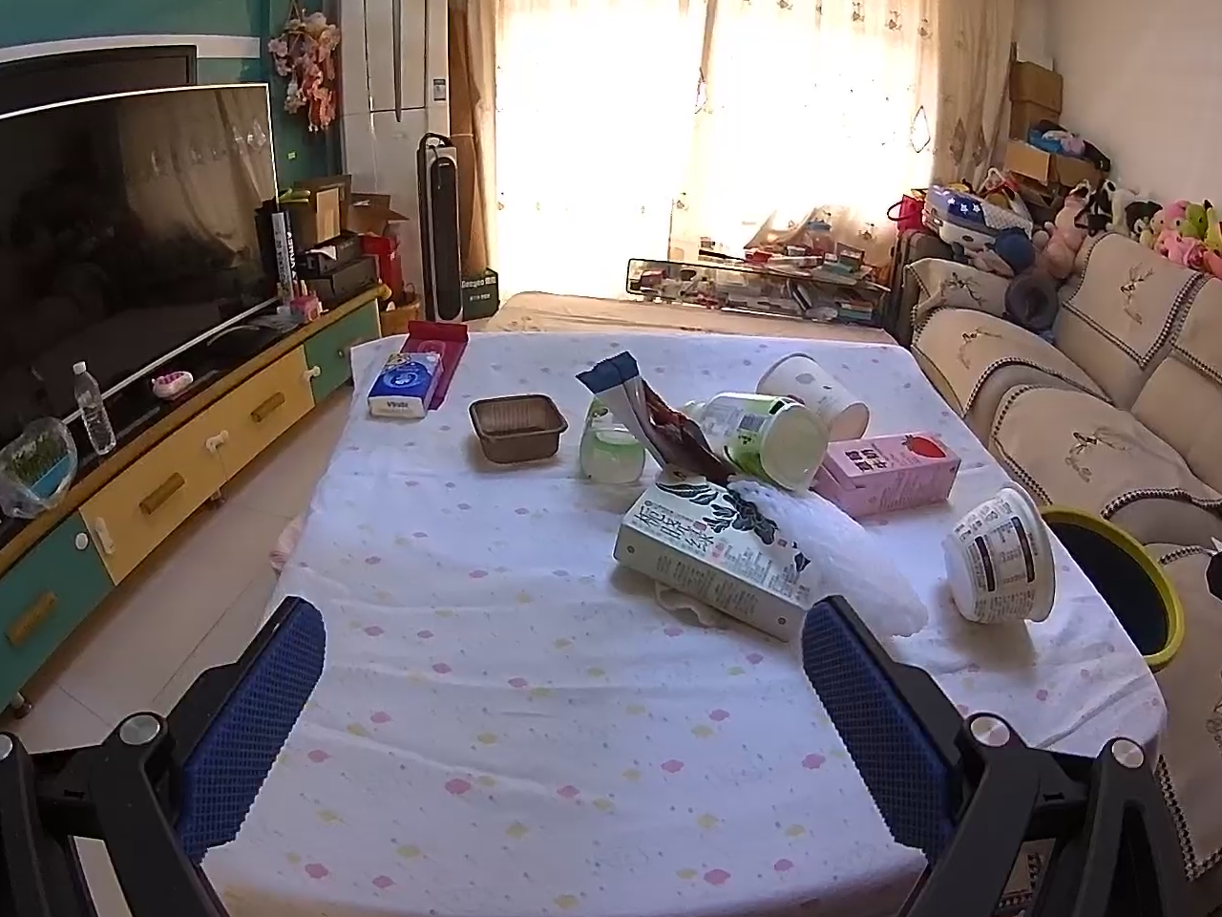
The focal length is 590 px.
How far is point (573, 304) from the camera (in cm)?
267.8
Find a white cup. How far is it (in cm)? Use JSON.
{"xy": [998, 550], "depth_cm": 26.7}
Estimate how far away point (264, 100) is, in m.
1.708
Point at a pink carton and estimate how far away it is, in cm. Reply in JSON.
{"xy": [875, 473], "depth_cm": 38.2}
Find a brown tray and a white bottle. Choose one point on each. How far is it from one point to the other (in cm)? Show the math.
Brown tray: pixel (520, 430), depth ≈ 48.3 cm
White bottle: pixel (101, 434), depth ≈ 112.2 cm
Gap in the image plane ≈ 107.7 cm
Depth gap = 112.2 - 48.3 = 63.9 cm
Straight-line distance = sqrt(gap in the image plane^2 + depth gap^2) = sqrt(107.7^2 + 63.9^2) = 125.2 cm
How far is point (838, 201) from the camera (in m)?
2.578
